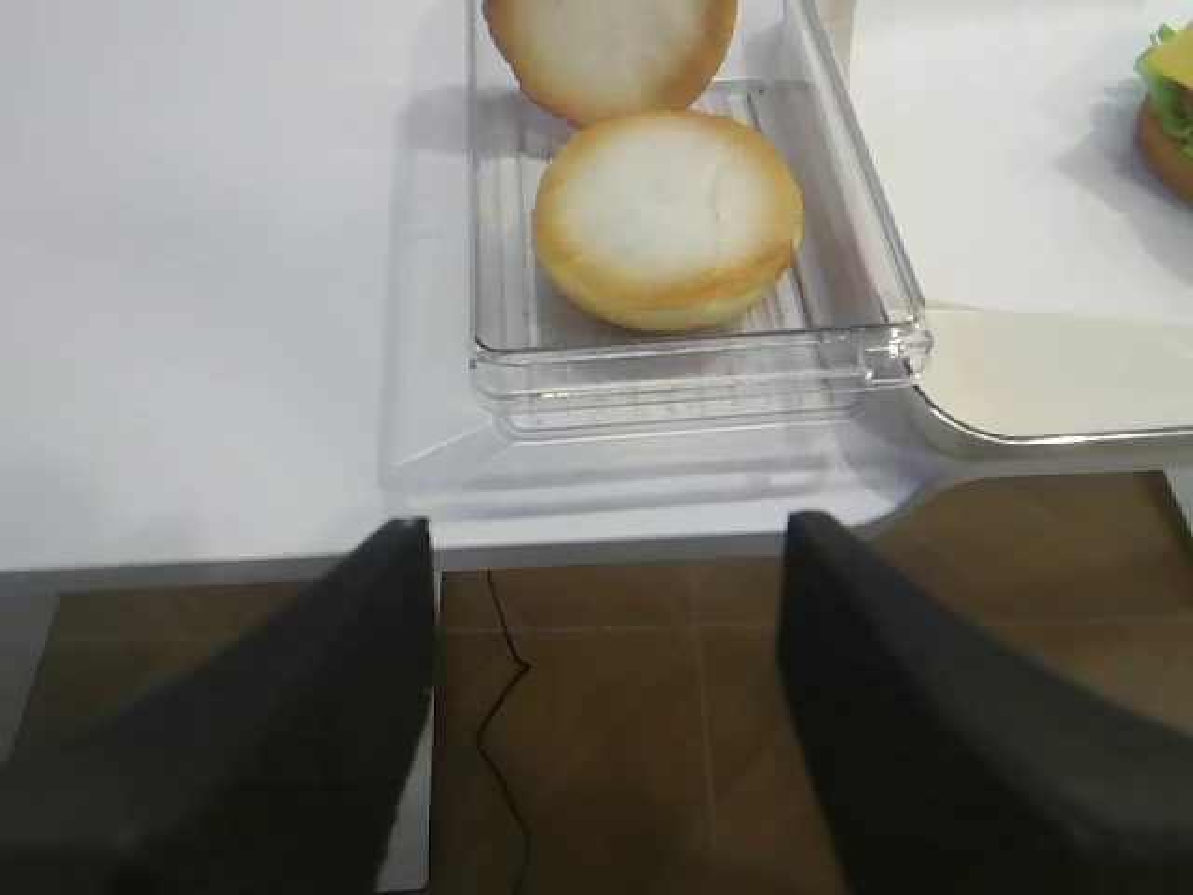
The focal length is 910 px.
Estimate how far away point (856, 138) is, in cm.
31.4
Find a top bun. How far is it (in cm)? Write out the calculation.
Position in the image: (593, 60)
Edges: (509, 62), (720, 62)
Size in the image = 720 − 509 = 211 px
Real size ≈ 8.3 cm
Distance from the camera = focal length × real size ÷ size in the image = 910 × 8.3 ÷ 211 = 35.8 cm
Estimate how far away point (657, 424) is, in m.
0.304
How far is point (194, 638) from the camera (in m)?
1.130
